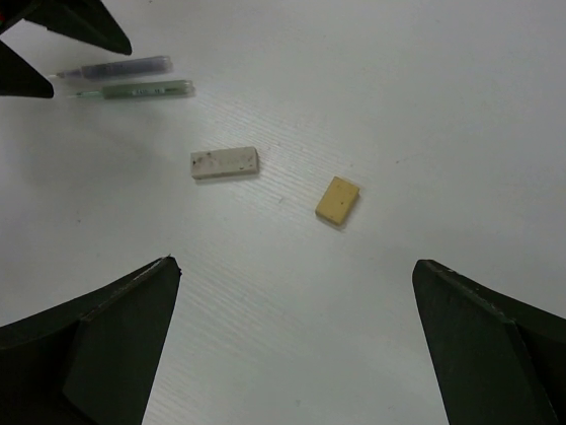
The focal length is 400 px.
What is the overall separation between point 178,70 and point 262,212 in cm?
15.7

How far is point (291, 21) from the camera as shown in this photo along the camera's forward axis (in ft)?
1.191

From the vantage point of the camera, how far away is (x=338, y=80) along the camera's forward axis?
1.120 ft

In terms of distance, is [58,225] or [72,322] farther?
[58,225]

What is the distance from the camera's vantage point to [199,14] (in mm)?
377

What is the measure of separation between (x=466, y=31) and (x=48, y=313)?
37.5 cm

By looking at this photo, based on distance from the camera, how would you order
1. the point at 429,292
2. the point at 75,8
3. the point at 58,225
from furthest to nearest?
the point at 58,225 → the point at 75,8 → the point at 429,292

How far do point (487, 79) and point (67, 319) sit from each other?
1.149ft

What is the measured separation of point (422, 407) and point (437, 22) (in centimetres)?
31.3

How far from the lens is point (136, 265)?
1.037 ft

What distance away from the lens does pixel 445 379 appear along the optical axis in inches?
4.56

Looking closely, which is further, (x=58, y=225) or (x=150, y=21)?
(x=150, y=21)

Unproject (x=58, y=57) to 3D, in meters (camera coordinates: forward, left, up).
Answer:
(0.380, 0.213, 0.147)

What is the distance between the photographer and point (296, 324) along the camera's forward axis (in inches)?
11.43

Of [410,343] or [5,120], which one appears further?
[5,120]

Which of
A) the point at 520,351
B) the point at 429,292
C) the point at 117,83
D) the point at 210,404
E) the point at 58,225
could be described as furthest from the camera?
the point at 117,83

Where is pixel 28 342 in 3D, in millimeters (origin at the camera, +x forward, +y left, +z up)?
(73, 46, -24)

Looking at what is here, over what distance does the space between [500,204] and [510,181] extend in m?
0.021

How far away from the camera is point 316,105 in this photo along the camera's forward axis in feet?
1.105

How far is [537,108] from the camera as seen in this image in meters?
0.315

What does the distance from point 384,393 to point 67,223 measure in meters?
0.280

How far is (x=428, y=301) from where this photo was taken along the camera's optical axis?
129 mm

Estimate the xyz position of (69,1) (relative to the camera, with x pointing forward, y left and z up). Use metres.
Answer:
(0.247, 0.132, 0.130)
